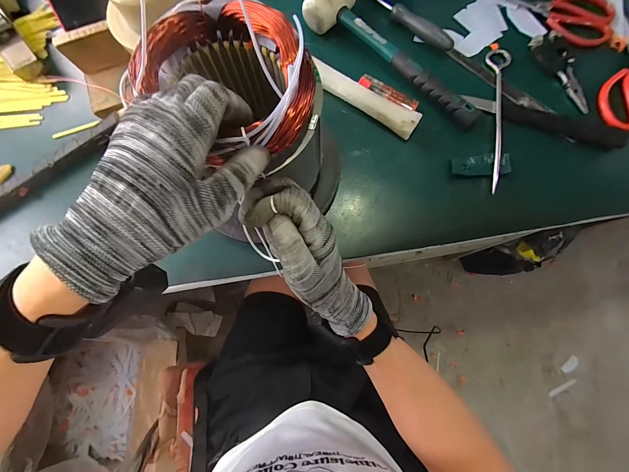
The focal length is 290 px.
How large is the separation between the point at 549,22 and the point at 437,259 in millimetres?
755

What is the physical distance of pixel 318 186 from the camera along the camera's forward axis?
0.37 metres

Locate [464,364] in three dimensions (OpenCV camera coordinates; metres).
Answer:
(0.520, 0.443, 0.991)

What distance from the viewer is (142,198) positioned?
158mm

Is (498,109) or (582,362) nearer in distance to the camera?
(498,109)

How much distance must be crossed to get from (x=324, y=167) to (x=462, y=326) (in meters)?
0.93

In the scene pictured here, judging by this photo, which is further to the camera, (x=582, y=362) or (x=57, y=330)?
(x=582, y=362)

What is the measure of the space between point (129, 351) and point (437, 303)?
3.307 ft

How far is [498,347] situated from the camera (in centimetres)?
103.1

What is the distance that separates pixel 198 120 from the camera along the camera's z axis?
0.548ft

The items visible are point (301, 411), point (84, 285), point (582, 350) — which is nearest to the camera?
point (84, 285)

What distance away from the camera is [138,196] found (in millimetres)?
157

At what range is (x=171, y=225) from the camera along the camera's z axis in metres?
0.17

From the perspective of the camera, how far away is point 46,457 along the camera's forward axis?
0.77 meters

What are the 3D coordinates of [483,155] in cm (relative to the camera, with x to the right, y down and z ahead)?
(22.0, -10.5, 37.2)

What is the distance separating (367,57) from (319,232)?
0.35 m

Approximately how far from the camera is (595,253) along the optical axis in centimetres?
91.2

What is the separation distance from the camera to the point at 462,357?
995 mm

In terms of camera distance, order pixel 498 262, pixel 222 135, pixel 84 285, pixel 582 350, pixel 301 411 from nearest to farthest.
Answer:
pixel 84 285 < pixel 222 135 < pixel 301 411 < pixel 498 262 < pixel 582 350

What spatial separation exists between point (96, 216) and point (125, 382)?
89.6 cm

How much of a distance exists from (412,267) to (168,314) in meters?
0.89

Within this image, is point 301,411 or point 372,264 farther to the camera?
point 372,264

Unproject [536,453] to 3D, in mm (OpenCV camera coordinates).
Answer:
(729, 712, 939)
